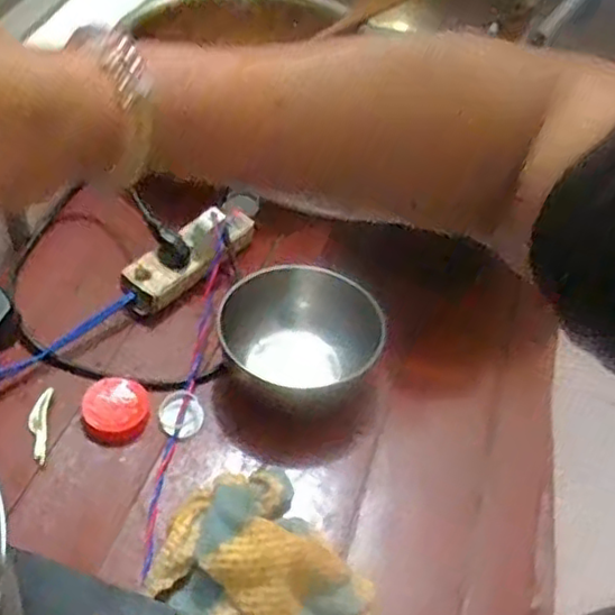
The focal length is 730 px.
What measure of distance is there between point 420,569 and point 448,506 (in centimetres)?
6.7

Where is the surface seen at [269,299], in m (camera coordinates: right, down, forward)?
(-0.039, -0.008, 0.753)

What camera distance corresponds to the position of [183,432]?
691 millimetres

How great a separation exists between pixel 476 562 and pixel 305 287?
30.5cm

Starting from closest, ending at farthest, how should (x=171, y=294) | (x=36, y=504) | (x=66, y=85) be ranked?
(x=66, y=85) → (x=36, y=504) → (x=171, y=294)

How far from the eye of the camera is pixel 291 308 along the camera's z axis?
757mm

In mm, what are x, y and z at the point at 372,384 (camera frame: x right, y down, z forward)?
(62, 76, 725)

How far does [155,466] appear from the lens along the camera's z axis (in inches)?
26.21

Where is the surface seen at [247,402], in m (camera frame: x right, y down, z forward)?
(-0.061, 0.096, 0.737)

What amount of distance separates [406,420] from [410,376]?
0.044 metres

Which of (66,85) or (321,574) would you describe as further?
(321,574)

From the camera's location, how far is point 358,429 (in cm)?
71.5

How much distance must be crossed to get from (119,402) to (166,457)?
0.230 feet

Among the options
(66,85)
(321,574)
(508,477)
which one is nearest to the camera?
(66,85)

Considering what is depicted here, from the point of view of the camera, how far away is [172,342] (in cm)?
75.5

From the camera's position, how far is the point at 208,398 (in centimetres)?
72.2

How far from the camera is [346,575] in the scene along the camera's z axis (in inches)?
22.28

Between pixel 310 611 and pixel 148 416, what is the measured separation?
0.792 ft

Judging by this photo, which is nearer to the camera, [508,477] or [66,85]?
[66,85]

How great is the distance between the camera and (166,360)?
739 mm

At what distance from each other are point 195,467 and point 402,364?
0.747 feet

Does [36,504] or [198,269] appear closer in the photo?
[36,504]

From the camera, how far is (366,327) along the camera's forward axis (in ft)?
2.471
